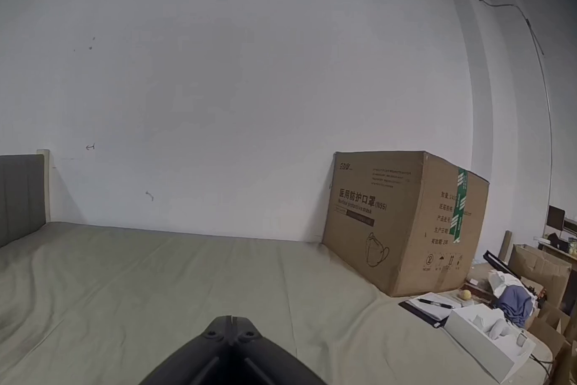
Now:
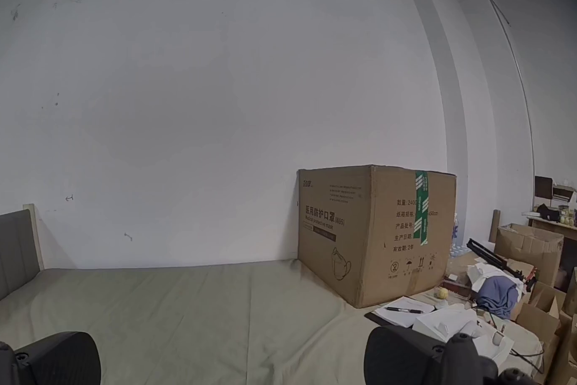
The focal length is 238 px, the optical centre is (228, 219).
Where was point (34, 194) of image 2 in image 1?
[51, 140]
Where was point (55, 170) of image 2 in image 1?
[78, 116]
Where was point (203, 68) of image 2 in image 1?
[253, 34]
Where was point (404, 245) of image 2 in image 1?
[440, 239]
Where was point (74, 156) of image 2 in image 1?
[102, 103]
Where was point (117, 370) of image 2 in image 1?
[139, 338]
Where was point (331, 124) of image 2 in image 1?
[371, 113]
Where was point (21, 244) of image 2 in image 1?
[30, 191]
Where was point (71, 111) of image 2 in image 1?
[106, 57]
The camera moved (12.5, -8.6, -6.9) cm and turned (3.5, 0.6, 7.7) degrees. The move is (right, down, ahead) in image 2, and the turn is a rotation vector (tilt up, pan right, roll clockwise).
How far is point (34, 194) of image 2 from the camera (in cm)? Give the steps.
Same point in image 1: (51, 140)
Lens distortion: too large to triangulate
Depth ≈ 106.5 cm
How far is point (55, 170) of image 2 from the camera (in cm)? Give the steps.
Same point in image 1: (78, 116)
Lens distortion: too large to triangulate
Depth ≈ 106.5 cm
